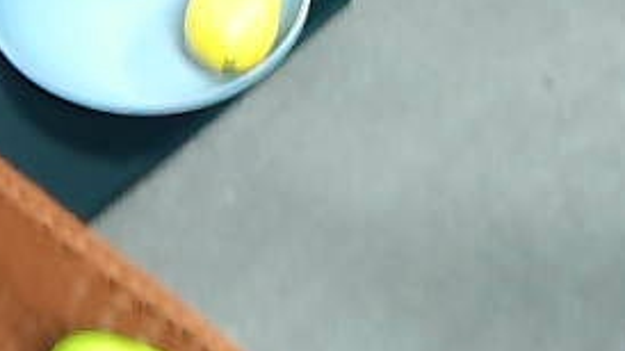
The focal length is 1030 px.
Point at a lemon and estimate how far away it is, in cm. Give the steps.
Position in the image: (233, 7)
Edges: (188, 11), (281, 11)
Apparent span = 281 − 188 = 93 px
Real span ≈ 5.5 cm
Depth = focal length × real span / apparent span = 1030 × 5.5 / 93 = 60.9 cm
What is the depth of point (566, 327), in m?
0.533
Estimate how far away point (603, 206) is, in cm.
57.0
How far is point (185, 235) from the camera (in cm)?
56.4
